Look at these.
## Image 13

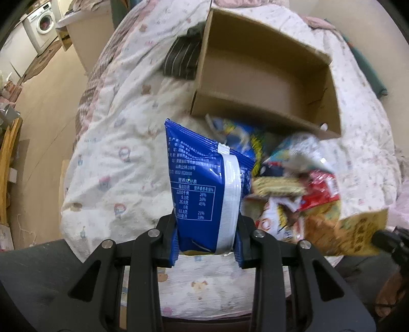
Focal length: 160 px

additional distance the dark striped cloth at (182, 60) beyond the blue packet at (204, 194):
17 cm
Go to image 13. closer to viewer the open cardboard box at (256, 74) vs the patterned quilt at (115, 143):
the patterned quilt
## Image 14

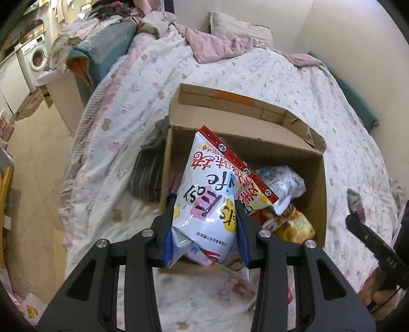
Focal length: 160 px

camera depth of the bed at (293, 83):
64 cm
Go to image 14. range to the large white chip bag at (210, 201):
9 cm
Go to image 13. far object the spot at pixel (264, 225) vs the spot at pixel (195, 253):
the spot at pixel (264, 225)
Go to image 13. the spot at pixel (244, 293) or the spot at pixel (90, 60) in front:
the spot at pixel (244, 293)
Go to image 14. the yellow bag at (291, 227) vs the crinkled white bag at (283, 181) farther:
the crinkled white bag
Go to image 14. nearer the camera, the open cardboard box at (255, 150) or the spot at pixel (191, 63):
the open cardboard box at (255, 150)
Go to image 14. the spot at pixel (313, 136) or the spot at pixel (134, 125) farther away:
the spot at pixel (134, 125)
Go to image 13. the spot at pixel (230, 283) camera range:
18 cm
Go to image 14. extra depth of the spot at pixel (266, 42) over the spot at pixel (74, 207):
78 cm
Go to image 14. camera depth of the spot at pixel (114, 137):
29 cm
